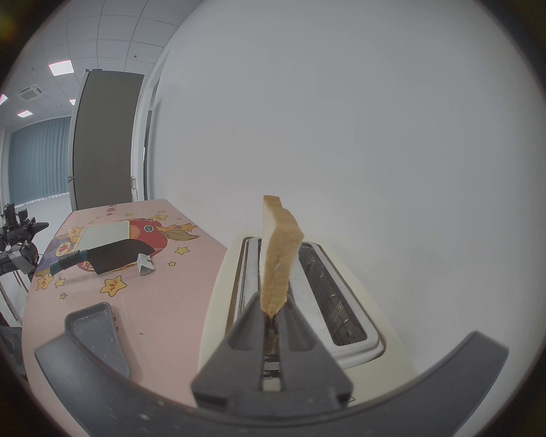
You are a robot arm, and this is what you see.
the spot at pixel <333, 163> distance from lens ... 20.8 centimetres.
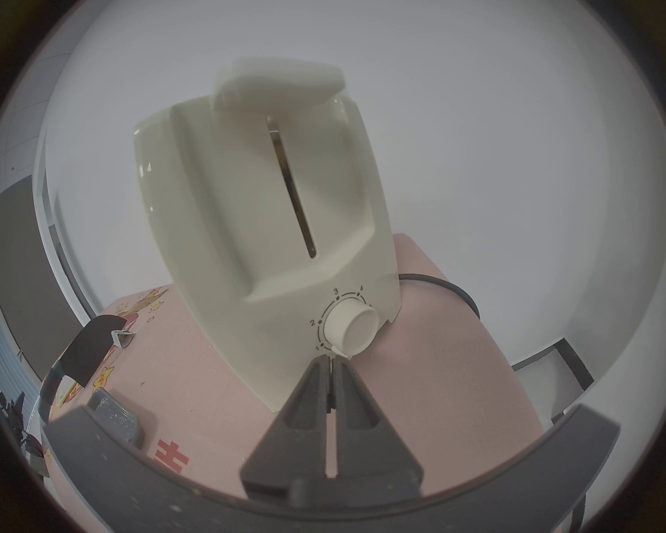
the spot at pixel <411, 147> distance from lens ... 24.3 centimetres.
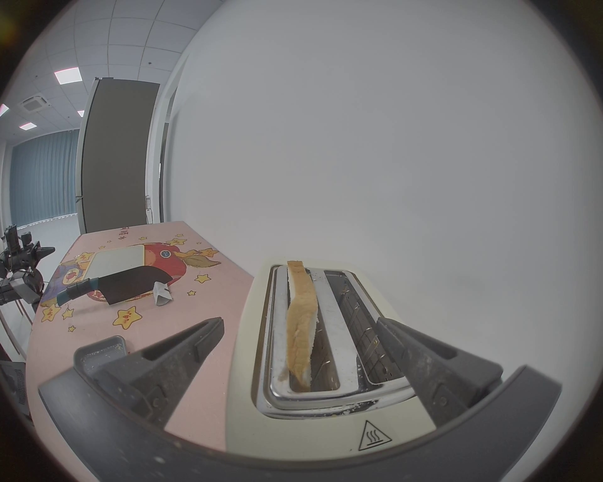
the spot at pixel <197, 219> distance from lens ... 61.1 centimetres.
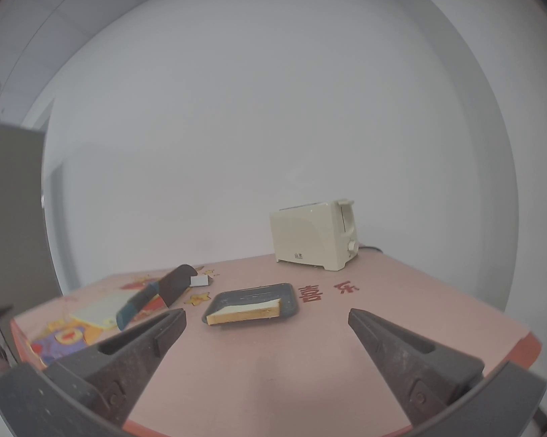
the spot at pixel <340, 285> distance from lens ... 30.5 centimetres.
